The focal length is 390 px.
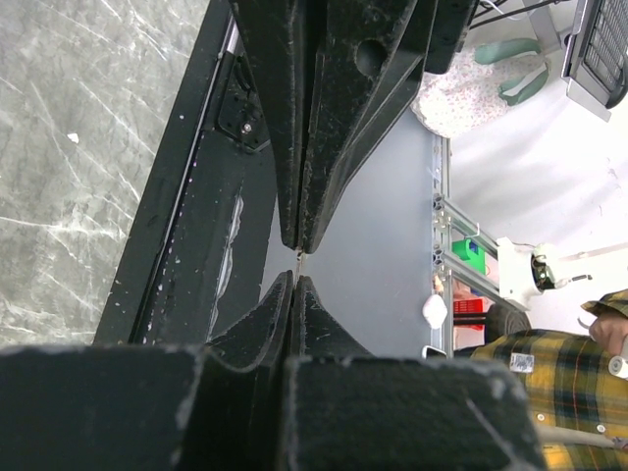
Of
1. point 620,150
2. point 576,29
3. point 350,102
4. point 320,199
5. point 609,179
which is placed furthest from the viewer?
point 609,179

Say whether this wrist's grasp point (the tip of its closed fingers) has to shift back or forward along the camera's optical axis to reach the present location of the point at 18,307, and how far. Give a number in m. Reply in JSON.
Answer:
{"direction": "forward", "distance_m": 0.148}

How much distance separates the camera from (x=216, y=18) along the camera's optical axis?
1.636ft

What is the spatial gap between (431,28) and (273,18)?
0.051m

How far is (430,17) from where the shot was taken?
10.6 cm

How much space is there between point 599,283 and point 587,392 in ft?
0.785

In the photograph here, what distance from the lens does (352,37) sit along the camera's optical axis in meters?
0.086

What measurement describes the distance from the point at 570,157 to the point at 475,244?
0.583m

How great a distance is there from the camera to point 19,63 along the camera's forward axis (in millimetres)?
330

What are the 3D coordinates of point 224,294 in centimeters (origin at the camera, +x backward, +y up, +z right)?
(-41.9, -6.2, -9.6)

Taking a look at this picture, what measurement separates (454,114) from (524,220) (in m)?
0.946

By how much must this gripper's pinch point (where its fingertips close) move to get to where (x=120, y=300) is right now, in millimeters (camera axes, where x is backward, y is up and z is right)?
(-202, -40, -171)

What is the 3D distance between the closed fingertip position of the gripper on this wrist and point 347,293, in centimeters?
42.1

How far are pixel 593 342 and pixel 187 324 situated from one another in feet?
2.909

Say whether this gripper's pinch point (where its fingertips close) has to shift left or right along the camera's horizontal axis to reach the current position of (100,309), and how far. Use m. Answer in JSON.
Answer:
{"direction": "left", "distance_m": 0.181}

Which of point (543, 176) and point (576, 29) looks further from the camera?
point (543, 176)

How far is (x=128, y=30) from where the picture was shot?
40.6 centimetres

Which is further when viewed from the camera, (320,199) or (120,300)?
(120,300)

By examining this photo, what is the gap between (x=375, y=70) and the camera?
9.3cm

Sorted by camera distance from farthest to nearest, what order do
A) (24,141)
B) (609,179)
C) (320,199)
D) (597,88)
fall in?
(609,179) > (597,88) > (24,141) > (320,199)

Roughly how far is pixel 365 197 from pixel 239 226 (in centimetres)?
26.3

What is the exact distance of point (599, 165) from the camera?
120.4 centimetres

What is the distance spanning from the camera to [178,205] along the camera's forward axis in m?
0.410

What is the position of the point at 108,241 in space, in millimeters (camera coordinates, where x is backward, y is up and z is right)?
(-352, -4, -188)

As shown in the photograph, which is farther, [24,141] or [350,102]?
[24,141]

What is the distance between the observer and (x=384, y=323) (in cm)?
60.9

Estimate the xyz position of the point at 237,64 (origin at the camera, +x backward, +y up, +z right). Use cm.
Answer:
(-49.0, 22.3, -9.6)
